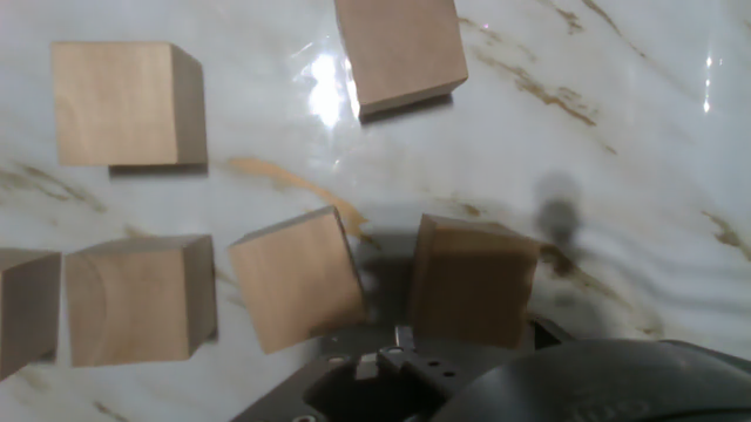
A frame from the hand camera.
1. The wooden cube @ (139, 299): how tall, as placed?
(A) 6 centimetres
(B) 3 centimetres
(A) 6 centimetres
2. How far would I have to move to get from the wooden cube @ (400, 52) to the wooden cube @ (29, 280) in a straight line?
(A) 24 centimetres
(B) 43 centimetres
(A) 24 centimetres
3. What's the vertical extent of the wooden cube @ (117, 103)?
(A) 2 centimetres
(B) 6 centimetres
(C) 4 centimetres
(B) 6 centimetres
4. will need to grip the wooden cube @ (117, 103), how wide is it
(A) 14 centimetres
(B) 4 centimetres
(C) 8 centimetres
(C) 8 centimetres
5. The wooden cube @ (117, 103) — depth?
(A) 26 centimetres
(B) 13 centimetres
(A) 26 centimetres
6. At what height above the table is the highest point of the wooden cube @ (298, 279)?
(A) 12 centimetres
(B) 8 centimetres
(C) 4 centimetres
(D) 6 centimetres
(D) 6 centimetres
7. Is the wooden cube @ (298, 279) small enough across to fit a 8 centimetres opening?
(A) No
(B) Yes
(B) Yes
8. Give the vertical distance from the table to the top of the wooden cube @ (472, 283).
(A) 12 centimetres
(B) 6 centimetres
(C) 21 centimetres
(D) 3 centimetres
(B) 6 centimetres
